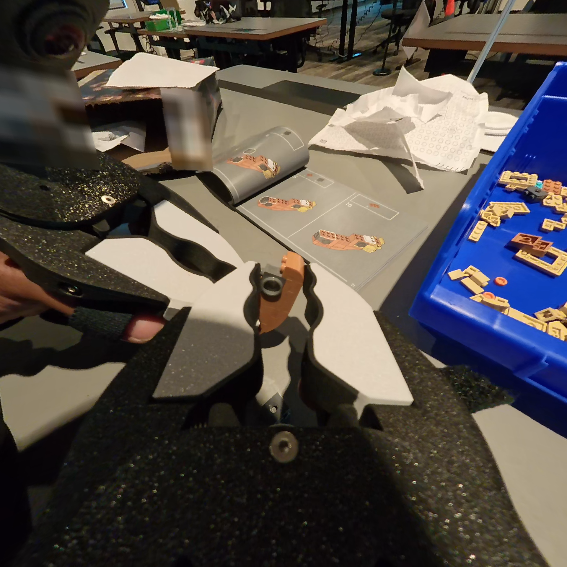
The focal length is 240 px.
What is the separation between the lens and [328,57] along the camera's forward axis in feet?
12.726

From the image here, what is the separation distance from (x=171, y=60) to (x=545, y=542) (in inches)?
27.03

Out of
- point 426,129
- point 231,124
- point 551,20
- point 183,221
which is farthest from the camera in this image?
point 551,20

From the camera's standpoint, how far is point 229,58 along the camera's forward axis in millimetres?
2486

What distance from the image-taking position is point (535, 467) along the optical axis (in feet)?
0.427

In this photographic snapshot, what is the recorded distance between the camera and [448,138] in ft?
1.023

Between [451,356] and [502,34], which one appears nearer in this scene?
[451,356]

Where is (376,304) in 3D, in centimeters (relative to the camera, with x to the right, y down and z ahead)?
(7.8, 1.8, 20.0)

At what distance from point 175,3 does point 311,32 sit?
1510 millimetres

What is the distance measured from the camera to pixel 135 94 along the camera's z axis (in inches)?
14.37

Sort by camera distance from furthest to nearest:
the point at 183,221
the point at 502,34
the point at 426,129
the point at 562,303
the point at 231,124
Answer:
the point at 502,34, the point at 231,124, the point at 426,129, the point at 562,303, the point at 183,221

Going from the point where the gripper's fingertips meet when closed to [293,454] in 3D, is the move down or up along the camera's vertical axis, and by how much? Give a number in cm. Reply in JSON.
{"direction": "down", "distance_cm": 4.5}

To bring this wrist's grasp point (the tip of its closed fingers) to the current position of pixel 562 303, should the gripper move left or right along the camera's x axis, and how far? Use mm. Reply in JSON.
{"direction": "right", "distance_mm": 217}

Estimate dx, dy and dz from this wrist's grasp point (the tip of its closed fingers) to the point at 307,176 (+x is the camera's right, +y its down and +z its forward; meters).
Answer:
(0.033, -0.137, 0.181)

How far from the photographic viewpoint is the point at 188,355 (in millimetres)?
74

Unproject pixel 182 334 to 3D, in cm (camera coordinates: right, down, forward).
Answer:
(-3.4, 1.7, 8.1)

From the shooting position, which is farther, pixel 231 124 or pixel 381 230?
pixel 231 124

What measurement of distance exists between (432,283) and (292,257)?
3.33 inches

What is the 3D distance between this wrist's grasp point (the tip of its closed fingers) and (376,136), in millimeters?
308

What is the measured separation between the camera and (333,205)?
11.07 inches

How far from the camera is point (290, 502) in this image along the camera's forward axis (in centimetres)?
4.3

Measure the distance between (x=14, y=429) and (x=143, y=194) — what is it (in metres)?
0.184

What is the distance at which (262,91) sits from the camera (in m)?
0.590

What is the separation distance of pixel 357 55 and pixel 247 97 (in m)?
4.730

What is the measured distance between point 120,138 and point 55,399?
39.6 centimetres

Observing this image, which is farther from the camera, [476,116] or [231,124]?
[231,124]

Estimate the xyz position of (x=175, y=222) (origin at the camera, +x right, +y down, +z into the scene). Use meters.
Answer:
(-0.067, -0.038, 0.147)
